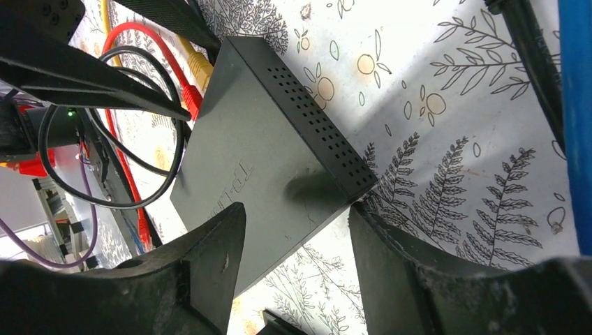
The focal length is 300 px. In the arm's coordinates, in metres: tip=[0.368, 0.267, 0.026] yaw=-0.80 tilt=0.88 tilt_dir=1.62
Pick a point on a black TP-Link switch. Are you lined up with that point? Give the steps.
Black TP-Link switch: pixel (272, 160)
Going straight down, the gripper lands at: (297, 208)
Offset right in the image ≈ -0.013 m
Offset up in the image ≈ 0.022 m
Image right, in the arm's axes = (cos(yaw), sin(yaw)) = (cos(-0.80), sin(-0.80)) = (0.697, -0.717)
Image up, in the arm's axes = (-sin(yaw), cos(yaw)) = (0.717, 0.697)
Move = offset right × image right + offset up × image up = -0.013 × (0.697, -0.717) + 0.022 × (0.717, 0.697) = (0.007, 0.025) m
Goal = tip + move = (0.368, 0.267) + (0.007, 0.025) = (0.375, 0.292) m
Length of the move = √(0.007² + 0.025²) = 0.026 m
Lined up (within 0.02 m)? 0.026 ≥ 0.02, so no
